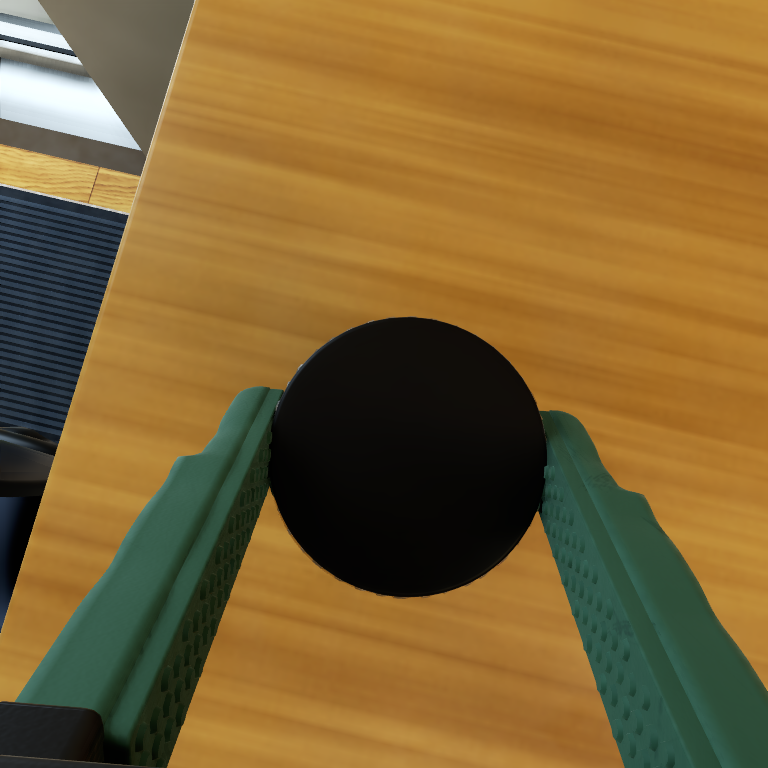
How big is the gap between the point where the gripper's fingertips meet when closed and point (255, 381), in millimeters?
150

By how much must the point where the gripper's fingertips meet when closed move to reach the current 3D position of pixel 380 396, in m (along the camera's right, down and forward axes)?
(-0.006, -0.009, -0.019)

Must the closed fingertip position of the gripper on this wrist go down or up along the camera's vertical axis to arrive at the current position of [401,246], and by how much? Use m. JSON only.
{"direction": "up", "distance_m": 0.075}

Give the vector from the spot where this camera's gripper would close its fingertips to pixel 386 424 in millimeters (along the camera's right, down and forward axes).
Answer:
(-5, -3, -20)

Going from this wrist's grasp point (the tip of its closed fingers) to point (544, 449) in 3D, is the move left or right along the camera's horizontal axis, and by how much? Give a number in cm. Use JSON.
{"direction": "right", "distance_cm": 2.9}

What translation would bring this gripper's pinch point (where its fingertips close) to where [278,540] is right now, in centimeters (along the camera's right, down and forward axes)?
(-5.1, 5.6, 12.6)

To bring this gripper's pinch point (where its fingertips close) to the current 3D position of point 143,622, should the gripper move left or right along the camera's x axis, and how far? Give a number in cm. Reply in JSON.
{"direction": "left", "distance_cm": 3.6}

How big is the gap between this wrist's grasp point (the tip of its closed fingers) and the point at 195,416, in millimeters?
160

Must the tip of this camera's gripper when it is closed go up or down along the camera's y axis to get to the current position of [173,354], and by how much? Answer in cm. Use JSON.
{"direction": "up", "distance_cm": 2.5}

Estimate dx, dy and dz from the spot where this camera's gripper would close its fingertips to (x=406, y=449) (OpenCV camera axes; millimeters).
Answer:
(-1, 3, -20)

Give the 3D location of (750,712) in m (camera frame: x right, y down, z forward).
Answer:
(0.044, 0.039, 0.081)

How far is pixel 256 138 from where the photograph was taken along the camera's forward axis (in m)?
0.320

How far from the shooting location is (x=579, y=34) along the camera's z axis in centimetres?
33.1

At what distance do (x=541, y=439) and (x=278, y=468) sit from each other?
2.26 inches

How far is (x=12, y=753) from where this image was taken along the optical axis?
0.216 ft

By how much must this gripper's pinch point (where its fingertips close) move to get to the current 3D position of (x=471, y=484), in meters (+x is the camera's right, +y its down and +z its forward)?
(0.013, 0.010, -0.021)

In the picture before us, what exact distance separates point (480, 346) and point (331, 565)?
0.188ft

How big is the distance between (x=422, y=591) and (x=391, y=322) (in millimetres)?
58

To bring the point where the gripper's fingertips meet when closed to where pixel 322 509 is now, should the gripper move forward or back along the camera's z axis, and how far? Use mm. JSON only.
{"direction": "back", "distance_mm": 22}

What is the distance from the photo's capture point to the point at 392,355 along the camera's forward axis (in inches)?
5.92
